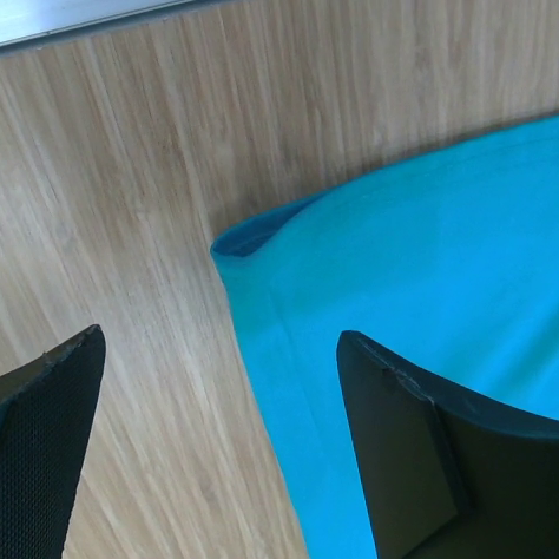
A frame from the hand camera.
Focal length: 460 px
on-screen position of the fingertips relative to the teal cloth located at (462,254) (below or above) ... below
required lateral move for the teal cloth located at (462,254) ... right
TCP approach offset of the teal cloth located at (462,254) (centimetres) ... 5.2
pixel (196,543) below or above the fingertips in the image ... below
